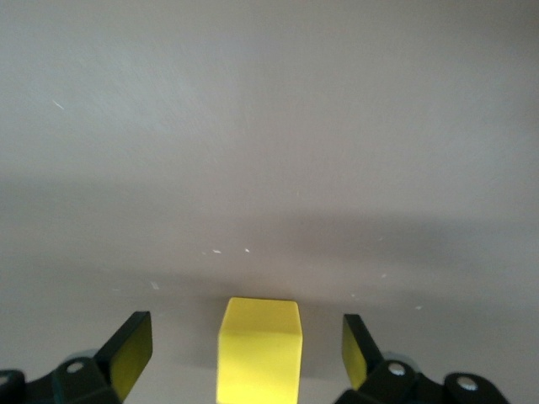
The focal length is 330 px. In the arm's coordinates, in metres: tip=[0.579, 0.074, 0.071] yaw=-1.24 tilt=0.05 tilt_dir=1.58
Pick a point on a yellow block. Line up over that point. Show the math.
Yellow block: pixel (261, 337)
Where the gripper would land: (260, 275)
Offset right in the picture ≈ 0.004 m
Offset up in the picture ≈ -0.023 m
Picture right, in the arm's axes = (cos(yaw), sin(yaw)) = (cos(-1.24), sin(-1.24)) = (0.325, -0.946)
Picture up, in the arm's axes = (-sin(yaw), cos(yaw)) = (0.946, 0.325)
Move = offset right × picture right + offset up × picture up = 0.004 × (0.325, -0.946) + (-0.023) × (0.946, 0.325) = (-0.020, -0.011) m
Goal = tip + move = (0.579, 0.074) + (-0.020, -0.011) = (0.559, 0.063) m
Length of the move = √((-0.020)² + (-0.011)²) = 0.023 m
Lined up before moving (within 0.02 m)? 0.023 ≥ 0.02, so no
